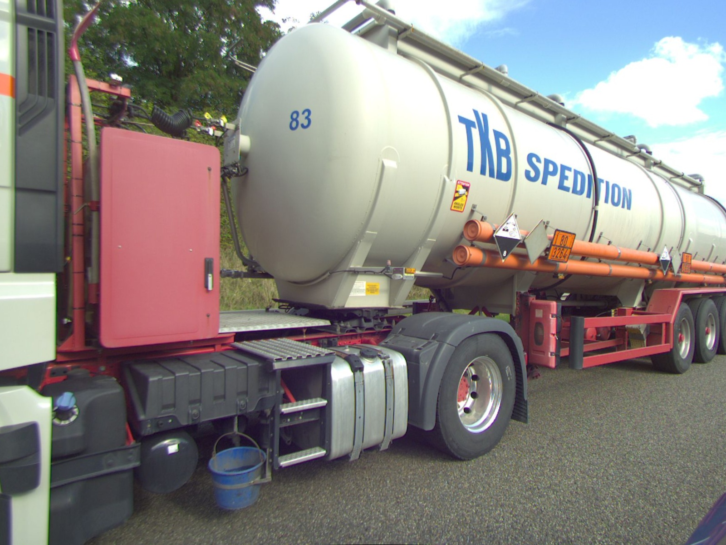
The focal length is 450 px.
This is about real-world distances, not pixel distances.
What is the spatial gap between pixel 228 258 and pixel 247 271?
2073 mm

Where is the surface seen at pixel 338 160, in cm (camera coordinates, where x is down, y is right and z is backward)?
(-75, -17, -314)

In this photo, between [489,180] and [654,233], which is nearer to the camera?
[489,180]

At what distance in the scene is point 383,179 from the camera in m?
3.26

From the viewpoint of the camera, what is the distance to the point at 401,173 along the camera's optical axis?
331 cm

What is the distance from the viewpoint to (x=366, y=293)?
12.8 feet

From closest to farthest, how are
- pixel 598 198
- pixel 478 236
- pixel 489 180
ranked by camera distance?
1. pixel 478 236
2. pixel 489 180
3. pixel 598 198

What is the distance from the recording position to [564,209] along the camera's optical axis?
475 cm

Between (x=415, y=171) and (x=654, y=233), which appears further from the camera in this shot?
(x=654, y=233)

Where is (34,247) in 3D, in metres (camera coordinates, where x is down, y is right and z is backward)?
(-0.10, -1.33, -1.87)

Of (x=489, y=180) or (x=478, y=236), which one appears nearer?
(x=478, y=236)

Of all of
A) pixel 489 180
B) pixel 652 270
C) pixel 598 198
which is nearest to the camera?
pixel 489 180

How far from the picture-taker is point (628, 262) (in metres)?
6.25

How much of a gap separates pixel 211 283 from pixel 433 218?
187cm

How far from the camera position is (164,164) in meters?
2.44

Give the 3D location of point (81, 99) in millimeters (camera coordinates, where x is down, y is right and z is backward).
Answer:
(-785, -1324, -2164)

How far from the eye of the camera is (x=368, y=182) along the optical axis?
10.4ft

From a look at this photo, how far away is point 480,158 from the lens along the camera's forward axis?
3837mm

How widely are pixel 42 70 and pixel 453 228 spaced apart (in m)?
2.95

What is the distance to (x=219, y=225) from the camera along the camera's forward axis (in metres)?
2.63

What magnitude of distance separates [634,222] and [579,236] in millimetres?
1331

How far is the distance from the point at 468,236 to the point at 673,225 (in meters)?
4.80

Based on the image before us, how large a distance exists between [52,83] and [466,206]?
114 inches
